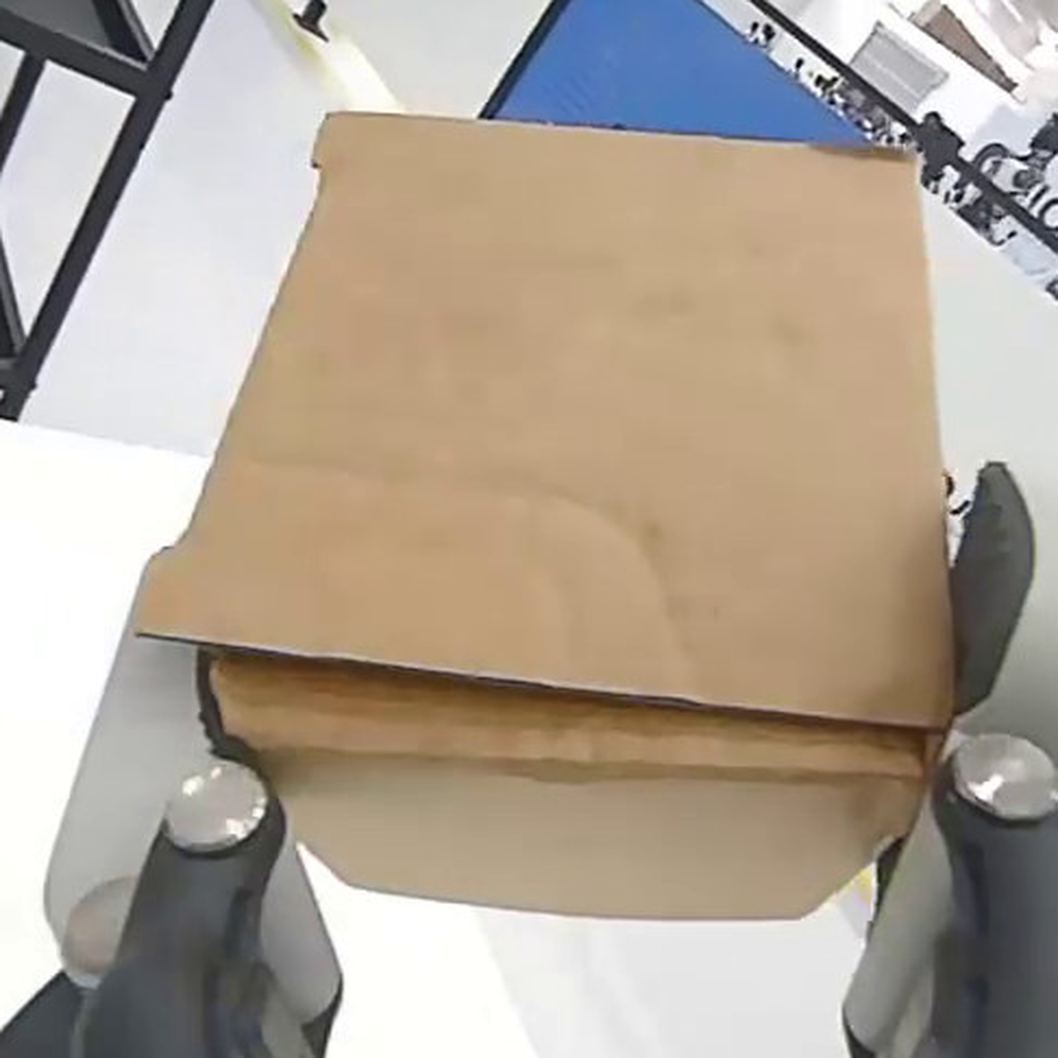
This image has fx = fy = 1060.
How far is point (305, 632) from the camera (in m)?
0.10
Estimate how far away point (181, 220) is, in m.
2.25
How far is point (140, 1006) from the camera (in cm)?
7.1
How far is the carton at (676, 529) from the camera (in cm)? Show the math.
Real size ≈ 7.4 cm
Endpoints: (200, 493), (947, 550)
Size in the image = √((947 - 200)² + (550 - 493)²) = 749 px
Distance from the camera = focal length · real size / size in the image = 1060 · 7.4 / 749 = 10.5 cm
